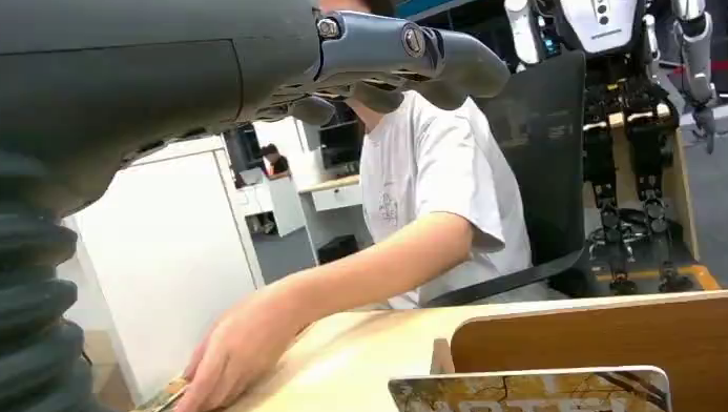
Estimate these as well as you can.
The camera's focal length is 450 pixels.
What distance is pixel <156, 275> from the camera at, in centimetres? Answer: Approximately 49.2cm
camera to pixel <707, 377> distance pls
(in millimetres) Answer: Approximately 126mm
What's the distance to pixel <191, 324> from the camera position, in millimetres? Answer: Approximately 515mm
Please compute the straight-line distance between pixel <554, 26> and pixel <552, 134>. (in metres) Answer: Approximately 1.173m
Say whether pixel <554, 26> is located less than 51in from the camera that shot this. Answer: No
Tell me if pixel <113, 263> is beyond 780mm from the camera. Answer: No
